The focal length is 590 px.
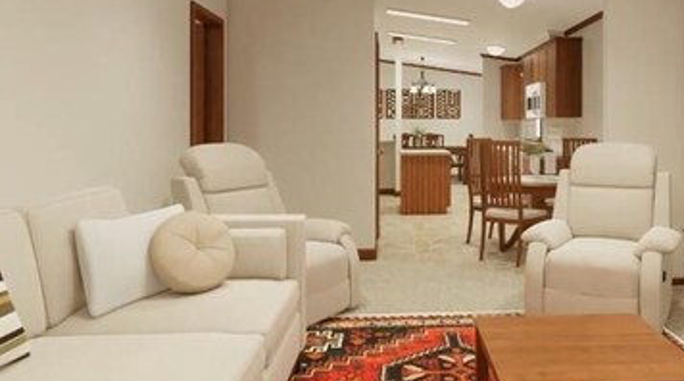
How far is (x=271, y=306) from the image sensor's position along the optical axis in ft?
8.18

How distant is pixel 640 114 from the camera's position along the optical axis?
418 centimetres

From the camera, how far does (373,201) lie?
5.19 m

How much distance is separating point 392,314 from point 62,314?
196 centimetres

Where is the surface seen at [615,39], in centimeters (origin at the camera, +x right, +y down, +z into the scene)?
(207, -114, 413)

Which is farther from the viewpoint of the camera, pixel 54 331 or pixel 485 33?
pixel 485 33

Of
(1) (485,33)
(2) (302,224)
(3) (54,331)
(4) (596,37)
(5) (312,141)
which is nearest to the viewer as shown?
(3) (54,331)

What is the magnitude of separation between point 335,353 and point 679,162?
9.75ft

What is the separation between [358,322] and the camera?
3.71 metres

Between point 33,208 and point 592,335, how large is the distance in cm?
207

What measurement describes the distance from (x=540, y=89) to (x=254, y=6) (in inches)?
159

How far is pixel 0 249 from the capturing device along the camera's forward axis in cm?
213

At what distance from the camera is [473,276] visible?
15.5 ft

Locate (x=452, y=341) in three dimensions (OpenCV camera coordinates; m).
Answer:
(0.62, 0.82, 3.27)

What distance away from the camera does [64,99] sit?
268cm

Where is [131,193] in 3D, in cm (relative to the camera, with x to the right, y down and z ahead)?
(-108, 0, 338)

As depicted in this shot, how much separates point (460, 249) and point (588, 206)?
7.31ft

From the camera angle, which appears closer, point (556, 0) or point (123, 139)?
point (123, 139)

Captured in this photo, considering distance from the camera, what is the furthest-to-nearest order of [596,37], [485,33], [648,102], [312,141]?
[485,33] > [596,37] > [312,141] > [648,102]

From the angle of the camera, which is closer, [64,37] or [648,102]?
[64,37]

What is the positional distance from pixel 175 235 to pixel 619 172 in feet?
8.61

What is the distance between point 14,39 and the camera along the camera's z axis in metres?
2.34

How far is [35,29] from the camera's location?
246cm
